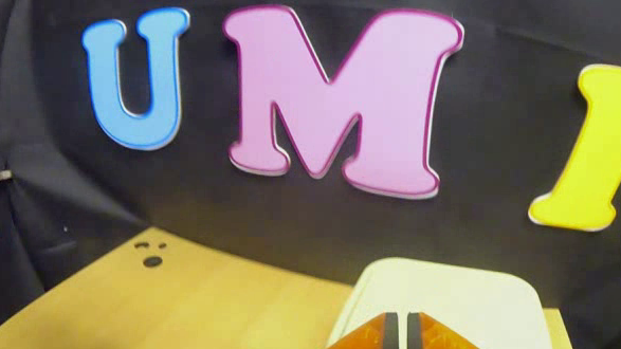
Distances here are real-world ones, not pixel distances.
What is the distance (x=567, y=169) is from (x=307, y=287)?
576 mm

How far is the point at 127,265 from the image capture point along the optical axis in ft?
2.461

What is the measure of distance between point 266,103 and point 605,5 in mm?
505

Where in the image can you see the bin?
(463, 304)

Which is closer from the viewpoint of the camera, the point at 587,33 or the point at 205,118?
the point at 587,33

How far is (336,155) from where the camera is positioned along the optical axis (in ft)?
1.656

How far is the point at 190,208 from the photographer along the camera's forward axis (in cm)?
73.6

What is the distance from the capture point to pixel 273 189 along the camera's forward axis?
59.4cm

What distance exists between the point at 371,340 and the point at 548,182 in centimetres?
42.5

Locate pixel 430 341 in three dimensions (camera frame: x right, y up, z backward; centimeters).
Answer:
(4.1, -7.2, -10.8)

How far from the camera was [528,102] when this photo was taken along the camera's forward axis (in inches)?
14.14

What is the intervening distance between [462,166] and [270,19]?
1.190 feet

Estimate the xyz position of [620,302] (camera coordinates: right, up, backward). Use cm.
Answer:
(60.8, -31.8, -43.0)

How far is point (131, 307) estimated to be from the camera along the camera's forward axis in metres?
0.607

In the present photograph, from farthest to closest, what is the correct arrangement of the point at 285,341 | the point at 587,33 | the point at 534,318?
the point at 285,341 > the point at 587,33 > the point at 534,318

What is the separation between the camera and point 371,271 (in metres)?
0.360

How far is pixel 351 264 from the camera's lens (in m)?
0.647
